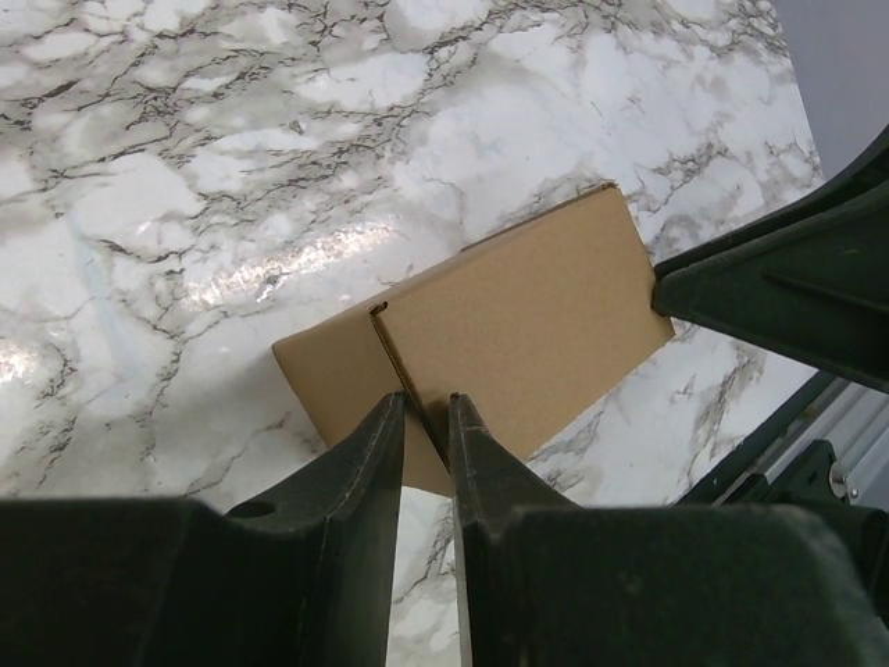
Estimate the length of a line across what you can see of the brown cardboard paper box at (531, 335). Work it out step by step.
Actual size ≈ 14.2 cm
Endpoints: (324, 438), (652, 275)
Size in pixels = √((652 − 324)² + (438 − 275)²) = 366 px
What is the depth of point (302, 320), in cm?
23.4
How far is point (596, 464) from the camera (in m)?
0.318
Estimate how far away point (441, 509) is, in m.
0.261
